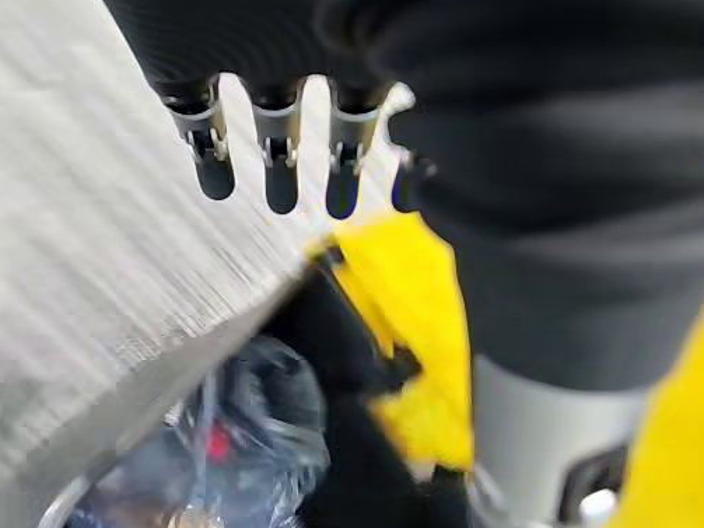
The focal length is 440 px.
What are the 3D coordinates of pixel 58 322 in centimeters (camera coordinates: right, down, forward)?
(-33.8, 6.8, 50.4)

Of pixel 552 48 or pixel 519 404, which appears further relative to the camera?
pixel 519 404

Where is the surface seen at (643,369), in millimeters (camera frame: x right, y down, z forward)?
(55, 20, 83)

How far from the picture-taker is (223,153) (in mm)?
170

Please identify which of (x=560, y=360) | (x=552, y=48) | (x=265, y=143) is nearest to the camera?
(x=552, y=48)

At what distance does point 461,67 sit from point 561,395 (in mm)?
73

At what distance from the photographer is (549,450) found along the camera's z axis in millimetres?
106

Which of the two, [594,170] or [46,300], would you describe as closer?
[594,170]

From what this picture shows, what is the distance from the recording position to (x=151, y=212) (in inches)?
24.29

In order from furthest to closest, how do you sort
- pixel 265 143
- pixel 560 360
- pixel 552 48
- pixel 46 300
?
pixel 46 300
pixel 265 143
pixel 560 360
pixel 552 48

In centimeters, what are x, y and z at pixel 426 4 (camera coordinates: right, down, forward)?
(0.8, -2.9, 5.0)

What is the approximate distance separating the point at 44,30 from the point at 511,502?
0.752 meters

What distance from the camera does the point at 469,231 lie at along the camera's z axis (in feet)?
0.220

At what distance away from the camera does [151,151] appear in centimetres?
64.4

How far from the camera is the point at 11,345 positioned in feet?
1.541

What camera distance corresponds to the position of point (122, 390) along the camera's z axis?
52.8cm

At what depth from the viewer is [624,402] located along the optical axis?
9.2cm

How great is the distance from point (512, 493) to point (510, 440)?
2.3cm

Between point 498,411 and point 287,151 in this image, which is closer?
point 498,411

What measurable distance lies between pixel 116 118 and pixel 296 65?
0.645m

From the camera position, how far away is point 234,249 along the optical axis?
690 mm

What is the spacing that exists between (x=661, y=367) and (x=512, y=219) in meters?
0.051

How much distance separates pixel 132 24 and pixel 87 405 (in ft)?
1.761
